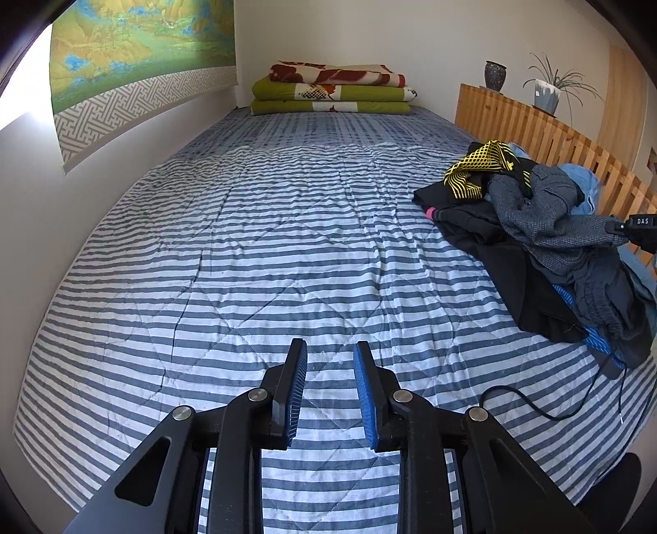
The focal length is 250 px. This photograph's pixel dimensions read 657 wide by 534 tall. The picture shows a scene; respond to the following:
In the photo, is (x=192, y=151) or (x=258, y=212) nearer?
(x=258, y=212)

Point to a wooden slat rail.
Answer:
(546, 136)

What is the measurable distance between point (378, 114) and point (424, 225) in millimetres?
1075

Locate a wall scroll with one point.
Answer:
(136,58)

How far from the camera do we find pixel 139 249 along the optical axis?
391mm

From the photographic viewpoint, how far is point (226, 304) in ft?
1.00

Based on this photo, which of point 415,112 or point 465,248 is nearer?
point 465,248

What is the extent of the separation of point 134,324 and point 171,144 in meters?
0.91

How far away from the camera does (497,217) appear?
0.36m

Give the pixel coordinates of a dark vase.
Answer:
(495, 76)

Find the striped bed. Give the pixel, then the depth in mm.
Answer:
[267, 247], 374 mm

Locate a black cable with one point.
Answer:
[534, 407]

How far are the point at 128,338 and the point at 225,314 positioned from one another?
0.16 meters

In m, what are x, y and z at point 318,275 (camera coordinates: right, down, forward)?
(-0.012, -0.007, 0.334)

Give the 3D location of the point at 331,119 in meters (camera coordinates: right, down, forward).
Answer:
(0.019, -0.759, 1.018)

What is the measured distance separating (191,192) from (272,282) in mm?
395

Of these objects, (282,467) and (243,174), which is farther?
(243,174)

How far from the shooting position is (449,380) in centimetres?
23.1

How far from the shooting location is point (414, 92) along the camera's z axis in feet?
3.38

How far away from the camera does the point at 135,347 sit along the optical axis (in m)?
0.26

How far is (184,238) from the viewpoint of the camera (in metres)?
0.40

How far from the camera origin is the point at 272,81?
1023 millimetres

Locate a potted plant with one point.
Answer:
(548, 93)
